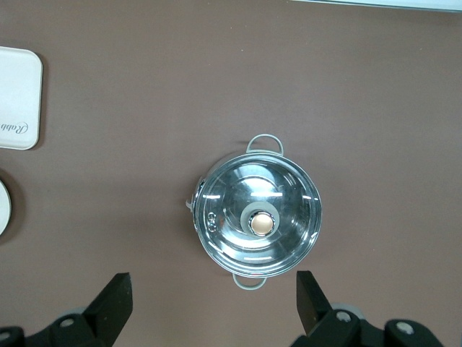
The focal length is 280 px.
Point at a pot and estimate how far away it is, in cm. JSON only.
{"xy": [258, 217], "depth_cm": 47.8}
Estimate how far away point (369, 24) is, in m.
0.629
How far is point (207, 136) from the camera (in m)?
0.641
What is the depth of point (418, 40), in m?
0.635
